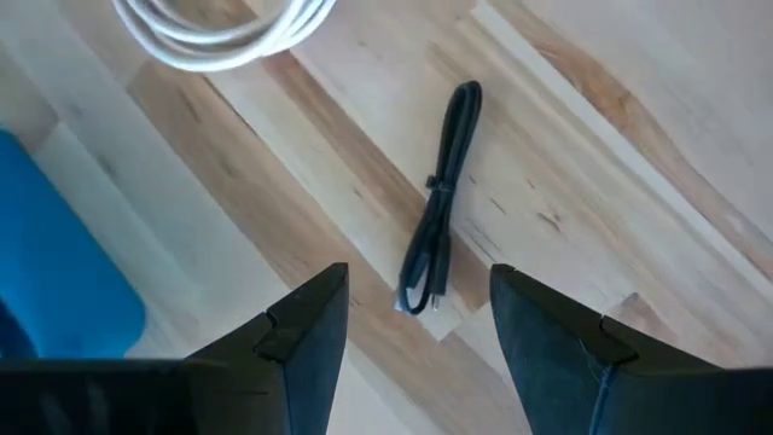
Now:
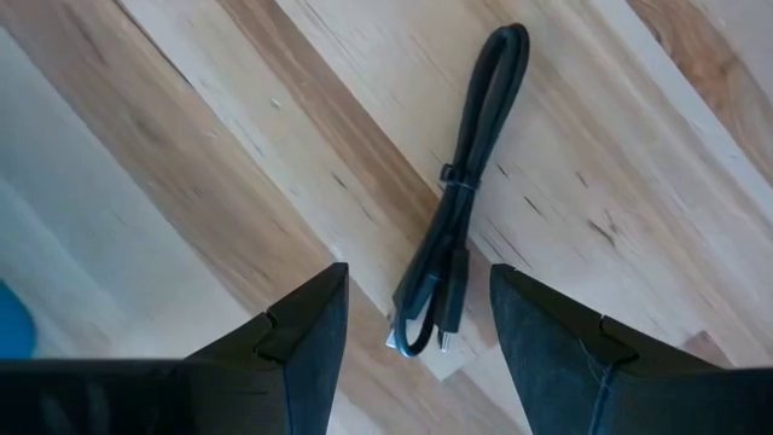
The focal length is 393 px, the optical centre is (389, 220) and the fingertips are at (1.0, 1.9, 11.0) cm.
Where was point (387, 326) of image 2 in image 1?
[394, 298]
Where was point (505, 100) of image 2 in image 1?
[468, 130]
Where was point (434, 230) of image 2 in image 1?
[424, 222]
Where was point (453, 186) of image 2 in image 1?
[436, 191]
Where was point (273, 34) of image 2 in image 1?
[312, 99]
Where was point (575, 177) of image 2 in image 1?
[525, 181]
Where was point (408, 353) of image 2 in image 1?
[411, 313]
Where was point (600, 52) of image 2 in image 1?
[533, 95]
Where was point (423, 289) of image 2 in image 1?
[417, 265]
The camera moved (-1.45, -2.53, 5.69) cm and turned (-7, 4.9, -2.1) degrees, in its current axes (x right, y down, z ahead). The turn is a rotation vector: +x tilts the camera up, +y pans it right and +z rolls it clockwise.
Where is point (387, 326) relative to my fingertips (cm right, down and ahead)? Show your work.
Match in image 1: (394, 298)
Lens distortion: small
With the camera's turn undone = (394, 298) rotated by (7, -4.9, 2.1) degrees = (359, 249)
Parallax in y = 249 - 326 = -77 px
Pixels from centre = 249 - 220 = 29 px
Depth = (focal length * move down - pixels from centre * move ahead) / parallax = (393 * (-2.53) - 29 * 5.69) / (-77) = (-994.29 - 165.01) / (-77) = -1159.3 / (-77) = 15.1 cm
Right of the camera = (x - centre x) * depth / focal length = (387 - 389) * 15.1 / 393 = -0.1 cm
Down from the camera = (y - centre y) * depth / focal length = (326 - 220) * 15.1 / 393 = 4.1 cm
Offset = (right, down, depth) - fingertips = (-0.1, 4.1, 15.1) - (1.0, 1.9, 11.0) = (-1.1, 2.2, 4.1) cm
Would closing now pinch that exact spot? no
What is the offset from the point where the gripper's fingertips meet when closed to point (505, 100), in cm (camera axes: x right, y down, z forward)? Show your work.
Match in image 1: (468, 130)
Lens distortion: small
With the camera's turn undone = (468, 130) rotated by (7, -4.9, 2.1) degrees = (440, 82)
Parallax in x = 440 - 505 = -65 px
Pixels from centre = 440 - 389 = 51 px
Depth = (focal length * move right - pixels from centre * move ahead) / parallax = (393 * (-1.45) - 51 * 5.69) / (-65) = (-569.85 - 290.19) / (-65) = -860.04 / (-65) = 13.2 cm
Right of the camera = (x - centre x) * depth / focal length = (505 - 389) * 13.2 / 393 = 3.9 cm
Down from the camera = (y - centre y) * depth / focal length = (100 - 220) * 13.2 / 393 = -4.0 cm
Offset = (right, down, depth) - fingertips = (3.9, -4.0, 13.2) - (1.0, 1.9, 11.0) = (2.9, -5.9, 2.2) cm
Would closing now pinch that exact spot? no
